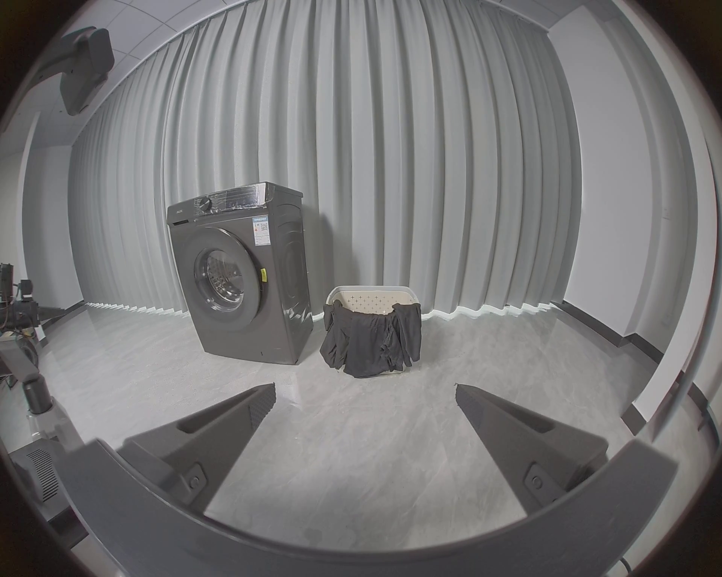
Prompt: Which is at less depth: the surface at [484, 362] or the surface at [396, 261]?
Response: The surface at [484, 362], I think.

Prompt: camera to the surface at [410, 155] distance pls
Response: 41 in from the camera.

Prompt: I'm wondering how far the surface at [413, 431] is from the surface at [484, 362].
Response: Around 23 in, point to point.

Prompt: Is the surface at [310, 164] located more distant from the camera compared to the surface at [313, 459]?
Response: Yes.

